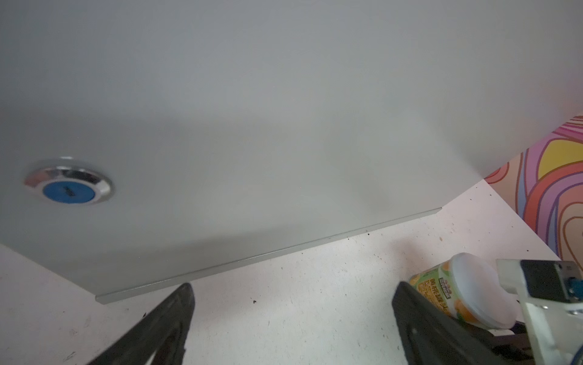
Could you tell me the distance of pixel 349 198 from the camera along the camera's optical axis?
7.94 inches

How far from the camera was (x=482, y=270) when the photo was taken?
25.0 centimetres

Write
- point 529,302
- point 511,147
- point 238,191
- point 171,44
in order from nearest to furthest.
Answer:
point 171,44 → point 238,191 → point 529,302 → point 511,147

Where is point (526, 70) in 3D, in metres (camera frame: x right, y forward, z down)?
(0.151, 0.132, -0.066)

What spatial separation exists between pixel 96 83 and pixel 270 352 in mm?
252

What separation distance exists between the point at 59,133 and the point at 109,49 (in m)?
0.038

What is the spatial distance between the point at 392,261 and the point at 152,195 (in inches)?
13.24

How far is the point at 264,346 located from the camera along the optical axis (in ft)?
0.709

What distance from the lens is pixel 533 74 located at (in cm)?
13.8

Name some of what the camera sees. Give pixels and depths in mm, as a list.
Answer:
- round lock [67,186]: 87 mm

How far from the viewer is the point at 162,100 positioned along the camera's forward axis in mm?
75

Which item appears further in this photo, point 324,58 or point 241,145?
point 241,145

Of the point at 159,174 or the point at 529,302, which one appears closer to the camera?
the point at 159,174

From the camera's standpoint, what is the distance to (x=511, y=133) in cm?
21.3

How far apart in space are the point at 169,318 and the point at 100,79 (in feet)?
0.266

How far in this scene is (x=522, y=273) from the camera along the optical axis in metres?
0.191

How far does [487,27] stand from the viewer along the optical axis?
96 millimetres

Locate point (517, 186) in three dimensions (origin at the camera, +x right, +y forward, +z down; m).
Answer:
(0.614, 0.558, 0.020)
